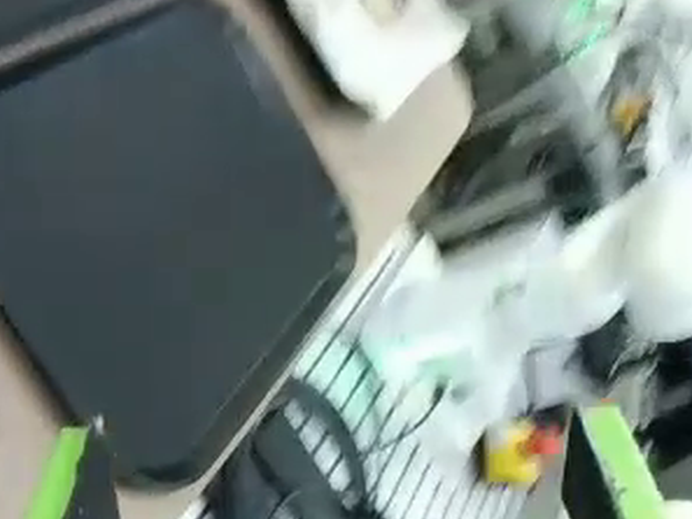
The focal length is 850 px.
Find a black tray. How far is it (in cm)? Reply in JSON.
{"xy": [140, 201], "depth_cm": 52.8}
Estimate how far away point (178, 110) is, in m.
0.589
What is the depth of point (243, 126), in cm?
64.2
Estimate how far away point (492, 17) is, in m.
2.522
